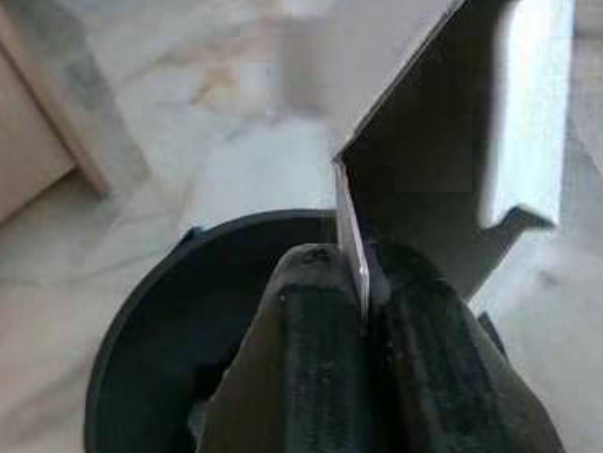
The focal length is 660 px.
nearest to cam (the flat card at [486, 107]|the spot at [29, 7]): flat card at [486, 107]
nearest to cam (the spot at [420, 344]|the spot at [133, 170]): spot at [420, 344]
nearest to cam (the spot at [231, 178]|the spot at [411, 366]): spot at [411, 366]
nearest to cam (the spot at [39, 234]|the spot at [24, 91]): spot at [24, 91]
